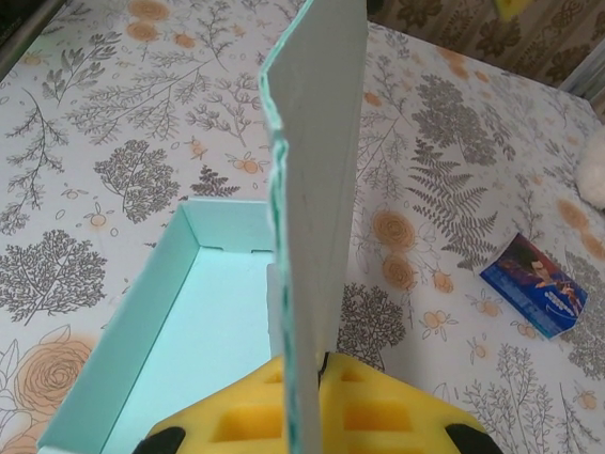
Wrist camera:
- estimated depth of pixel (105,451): 0.18 m.
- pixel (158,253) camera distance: 0.23 m.
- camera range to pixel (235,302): 0.24 m.
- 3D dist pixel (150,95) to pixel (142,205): 0.12 m.
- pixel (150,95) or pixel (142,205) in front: Pixel (142,205).
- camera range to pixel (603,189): 0.44 m.
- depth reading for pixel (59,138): 0.30 m.
